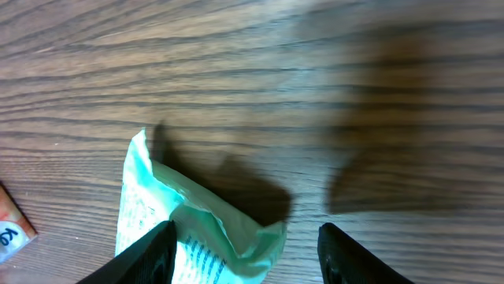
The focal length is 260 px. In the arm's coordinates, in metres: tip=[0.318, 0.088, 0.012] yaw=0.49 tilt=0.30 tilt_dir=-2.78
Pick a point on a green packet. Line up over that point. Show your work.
Green packet: at (230, 248)
Going straight down, the gripper lands at: (263, 203)
Offset right in the image ≈ -0.008 m
Offset up in the image ≈ -0.009 m
Image right, in the arm's axes = (cos(yaw), sin(yaw)) = (cos(0.49), sin(0.49)) = (0.882, 0.471)
Image up, in the arm's axes = (-sin(yaw), cos(yaw)) = (-0.471, 0.882)
Move = offset right * image right + offset up * image up = -0.008 * (0.882, 0.471) + (-0.009) * (-0.471, 0.882) = (-0.003, -0.012) m
Target = tip + move = (0.318, 0.088) + (-0.003, -0.012) = (0.315, 0.076) m
Distance to move = sqrt((-0.003)^2 + (-0.012)^2) = 0.012 m
Already lined up (within 0.02 m)? 0.012 < 0.02, so yes
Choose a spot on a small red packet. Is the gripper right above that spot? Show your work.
Small red packet: at (18, 233)
Going straight down, the gripper lands at: (263, 203)
Offset right in the image ≈ -0.175 m
Offset up in the image ≈ -0.060 m
Image right, in the arm's axes = (cos(yaw), sin(yaw)) = (cos(0.49), sin(0.49)) = (0.882, 0.471)
Image up, in the arm's axes = (-sin(yaw), cos(yaw)) = (-0.471, 0.882)
Move = offset right * image right + offset up * image up = -0.175 * (0.882, 0.471) + (-0.060) * (-0.471, 0.882) = (-0.126, -0.135) m
Target = tip + move = (0.318, 0.088) + (-0.126, -0.135) = (0.192, -0.047) m
Distance to move = sqrt((-0.126)^2 + (-0.135)^2) = 0.185 m
Lined up (within 0.02 m)? 0.185 >= 0.02, so no
